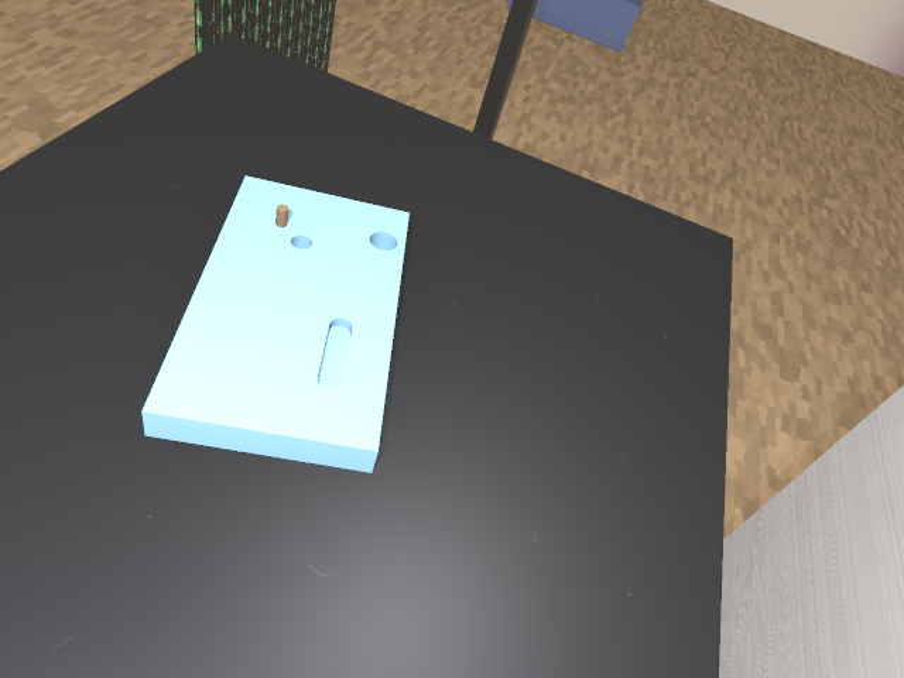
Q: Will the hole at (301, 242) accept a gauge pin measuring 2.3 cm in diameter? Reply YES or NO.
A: NO
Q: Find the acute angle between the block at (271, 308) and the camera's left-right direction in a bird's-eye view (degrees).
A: 88
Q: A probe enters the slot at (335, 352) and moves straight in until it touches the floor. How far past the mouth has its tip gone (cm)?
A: 0.7
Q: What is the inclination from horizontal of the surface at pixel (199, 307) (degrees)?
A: 0
